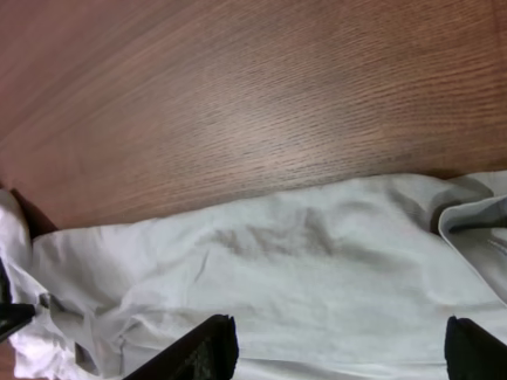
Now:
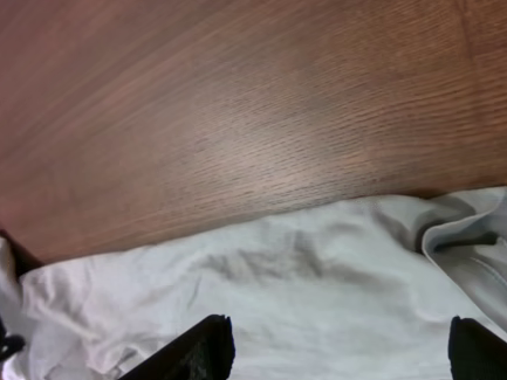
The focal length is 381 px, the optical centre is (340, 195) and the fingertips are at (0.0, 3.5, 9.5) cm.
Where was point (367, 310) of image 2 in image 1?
[377, 290]
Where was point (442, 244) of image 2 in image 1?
[458, 226]
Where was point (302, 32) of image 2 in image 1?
[321, 2]
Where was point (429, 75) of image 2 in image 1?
[452, 51]
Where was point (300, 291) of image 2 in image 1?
[309, 269]
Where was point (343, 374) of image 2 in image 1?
[350, 353]
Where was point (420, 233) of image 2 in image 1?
[437, 213]
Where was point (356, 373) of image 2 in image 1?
[363, 353]
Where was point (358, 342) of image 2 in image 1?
[367, 321]
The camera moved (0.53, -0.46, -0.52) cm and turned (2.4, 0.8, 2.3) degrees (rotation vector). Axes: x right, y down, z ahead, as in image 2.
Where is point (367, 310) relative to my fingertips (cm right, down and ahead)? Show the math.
In image 1: (377, 290)
Lens distortion: small
With the camera's turn undone = (377, 290) rotated by (-2.4, -0.8, -2.3) degrees = (376, 306)
Disparity in x = 376 - 367 = 9 px, too small to triangulate
Estimated depth ~ 24.3 cm
Right of the camera = (x - centre x) * depth / focal length = (367 - 340) * 24.3 / 381 = 1.7 cm
Down from the camera = (y - centre y) * depth / focal length = (310 - 195) * 24.3 / 381 = 7.3 cm
From the fingertips = (right, down, depth) - fingertips = (1.7, 7.3, 24.3) - (0.0, 3.5, 9.5) = (1.7, 3.8, 14.8) cm
Would the fingertips close on that exact spot? no
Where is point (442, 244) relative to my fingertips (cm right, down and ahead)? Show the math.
In image 1: (458, 226)
Lens distortion: small
With the camera's turn undone = (458, 226) rotated by (-2.4, -0.8, -2.3) degrees = (454, 237)
Disparity in x = 454 - 442 = 12 px
Pixels from centre = 454 - 340 = 114 px
Depth = (focal length * move right - pixels from centre * move ahead) / disparity = (381 * 0.53 - 114 * (-0.52)) / 12 = (201.93 - (-59.28)) / 12 = 261.21 / 12 = 21.8 cm
Right of the camera = (x - centre x) * depth / focal length = (442 - 340) * 21.8 / 381 = 5.8 cm
Down from the camera = (y - centre y) * depth / focal length = (244 - 195) * 21.8 / 381 = 2.8 cm
From the fingertips = (right, down, depth) - fingertips = (5.8, 2.8, 21.8) - (0.0, 3.5, 9.5) = (5.8, -0.7, 12.3) cm
Would the fingertips close on that exact spot? no
